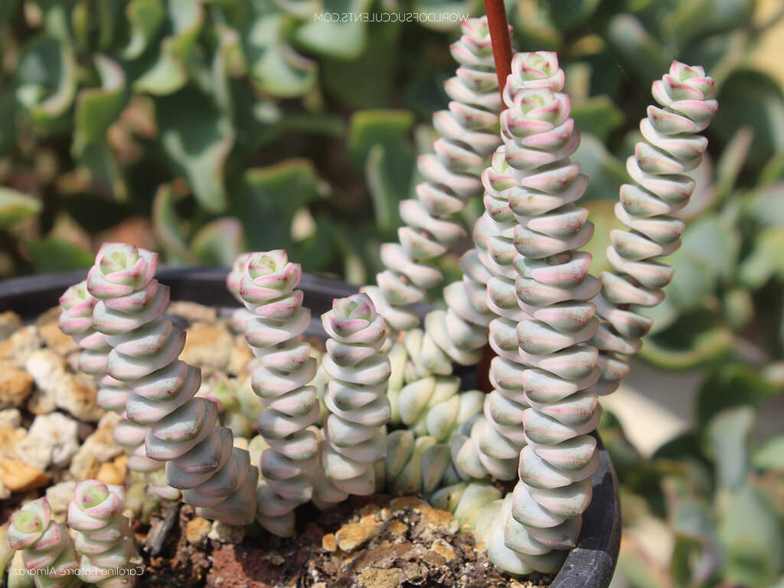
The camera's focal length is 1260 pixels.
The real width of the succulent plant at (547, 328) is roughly 2.1 cm.
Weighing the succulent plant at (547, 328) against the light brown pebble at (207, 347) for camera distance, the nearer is the succulent plant.
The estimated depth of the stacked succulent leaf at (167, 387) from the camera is 25.0 cm.
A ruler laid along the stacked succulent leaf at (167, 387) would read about 6.1 cm.
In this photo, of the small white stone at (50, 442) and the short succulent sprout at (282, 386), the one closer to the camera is the short succulent sprout.
